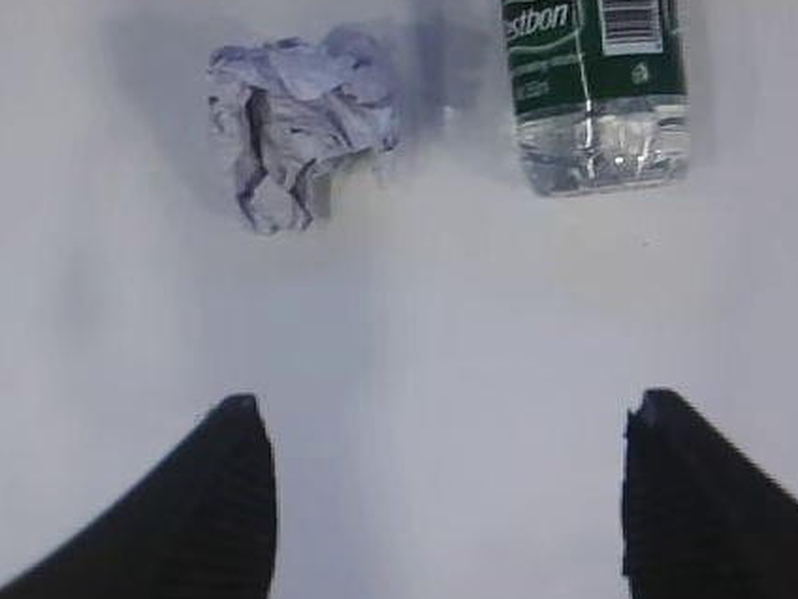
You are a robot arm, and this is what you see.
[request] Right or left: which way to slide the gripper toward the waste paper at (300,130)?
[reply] left
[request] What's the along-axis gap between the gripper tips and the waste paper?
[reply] 19.1 centimeters
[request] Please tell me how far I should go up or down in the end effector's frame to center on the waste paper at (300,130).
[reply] down 2.4 centimeters
